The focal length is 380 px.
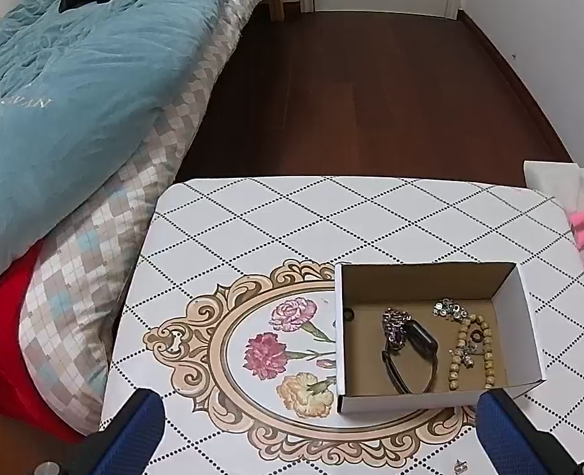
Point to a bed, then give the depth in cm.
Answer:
[36,120], 39.0 cm

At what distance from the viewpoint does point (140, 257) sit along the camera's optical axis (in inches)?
17.62

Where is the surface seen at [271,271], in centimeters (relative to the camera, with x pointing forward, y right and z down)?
(41.4, -2.3, 3.7)

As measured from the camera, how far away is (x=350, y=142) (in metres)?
1.201

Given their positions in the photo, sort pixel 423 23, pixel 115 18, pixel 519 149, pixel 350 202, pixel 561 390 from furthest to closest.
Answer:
pixel 423 23
pixel 519 149
pixel 115 18
pixel 350 202
pixel 561 390

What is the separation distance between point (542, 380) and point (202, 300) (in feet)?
1.128

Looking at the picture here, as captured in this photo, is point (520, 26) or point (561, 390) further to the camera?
point (520, 26)

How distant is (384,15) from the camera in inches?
74.73

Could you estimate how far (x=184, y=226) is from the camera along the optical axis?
46.3 centimetres

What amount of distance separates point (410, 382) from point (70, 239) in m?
0.433

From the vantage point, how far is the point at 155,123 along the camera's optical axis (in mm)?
596

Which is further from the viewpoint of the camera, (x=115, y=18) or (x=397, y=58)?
(x=397, y=58)

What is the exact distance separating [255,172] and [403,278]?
0.873m

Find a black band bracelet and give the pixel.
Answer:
[412,364]

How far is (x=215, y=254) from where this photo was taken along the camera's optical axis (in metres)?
0.434

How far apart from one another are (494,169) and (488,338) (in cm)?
95.5

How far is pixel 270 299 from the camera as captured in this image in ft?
1.291

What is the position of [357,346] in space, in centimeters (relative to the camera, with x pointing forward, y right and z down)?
(35.2, 6.3, 10.5)

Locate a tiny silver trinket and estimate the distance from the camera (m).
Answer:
(461, 466), 0.269 m

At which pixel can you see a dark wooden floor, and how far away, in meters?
(376, 107), 1.312 meters

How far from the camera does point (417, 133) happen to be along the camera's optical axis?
3.985 ft

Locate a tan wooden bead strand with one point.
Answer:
(471, 348)
